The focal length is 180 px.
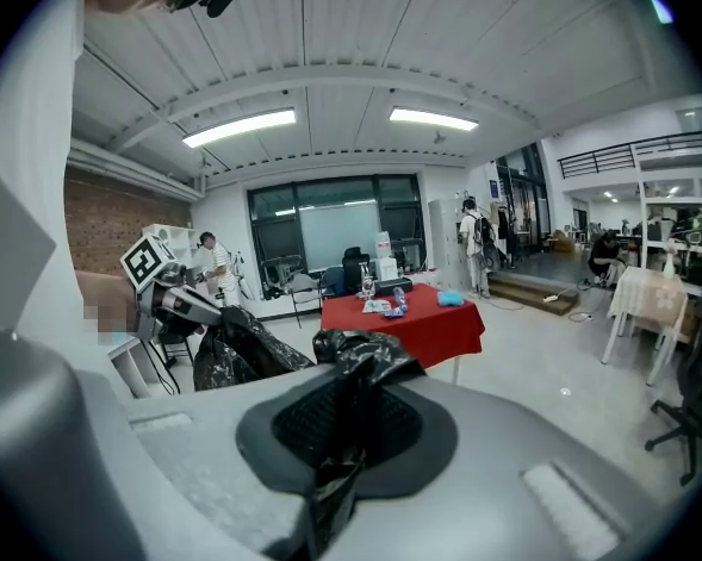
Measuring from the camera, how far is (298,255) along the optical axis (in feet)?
11.315

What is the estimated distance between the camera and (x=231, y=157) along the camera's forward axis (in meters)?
2.242

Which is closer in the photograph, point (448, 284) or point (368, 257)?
point (368, 257)

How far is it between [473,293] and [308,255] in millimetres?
3274

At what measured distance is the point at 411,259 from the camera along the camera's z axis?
393.3cm

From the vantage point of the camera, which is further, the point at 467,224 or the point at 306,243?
the point at 306,243

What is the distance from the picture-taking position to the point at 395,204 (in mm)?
3547

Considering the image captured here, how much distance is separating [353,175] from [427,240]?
2040 mm

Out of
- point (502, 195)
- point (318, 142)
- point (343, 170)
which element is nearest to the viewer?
point (318, 142)

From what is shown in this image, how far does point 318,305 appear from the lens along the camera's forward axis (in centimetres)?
344.3

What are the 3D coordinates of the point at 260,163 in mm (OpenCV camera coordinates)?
(-1640, -2112, 2710)

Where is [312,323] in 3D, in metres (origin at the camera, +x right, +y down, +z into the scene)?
(-0.651, 0.736, 3.004)

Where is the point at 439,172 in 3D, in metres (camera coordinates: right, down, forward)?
(1.884, -2.306, 3.268)

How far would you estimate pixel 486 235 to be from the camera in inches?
98.36

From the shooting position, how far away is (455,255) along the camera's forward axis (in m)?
3.157

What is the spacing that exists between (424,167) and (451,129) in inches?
42.04

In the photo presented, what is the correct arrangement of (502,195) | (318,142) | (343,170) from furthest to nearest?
1. (502,195)
2. (343,170)
3. (318,142)

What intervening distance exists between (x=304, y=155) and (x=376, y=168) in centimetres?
137.7

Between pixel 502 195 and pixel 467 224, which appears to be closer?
pixel 467 224

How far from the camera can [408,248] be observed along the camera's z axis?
152.76 inches

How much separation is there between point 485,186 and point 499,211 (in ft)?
2.458

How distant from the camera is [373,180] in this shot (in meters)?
3.421

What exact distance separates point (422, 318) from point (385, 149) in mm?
3354
